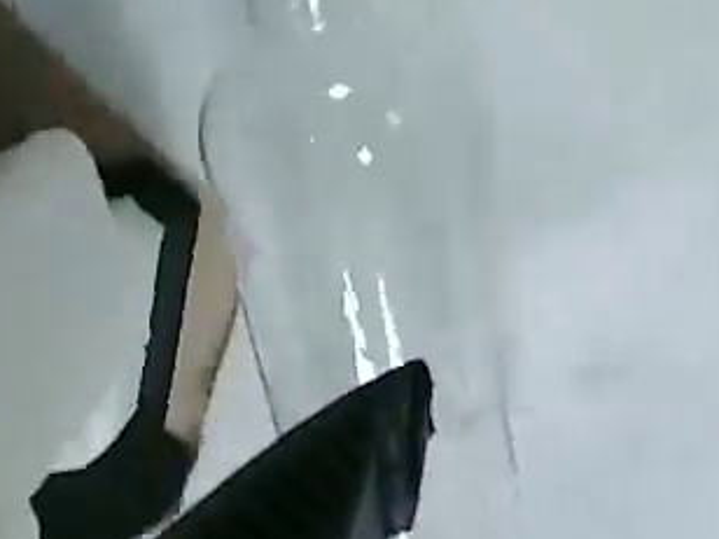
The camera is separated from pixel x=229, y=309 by 0.235m.
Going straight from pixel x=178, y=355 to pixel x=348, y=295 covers 0.041m.
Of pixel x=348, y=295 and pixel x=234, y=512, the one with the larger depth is pixel x=348, y=295.
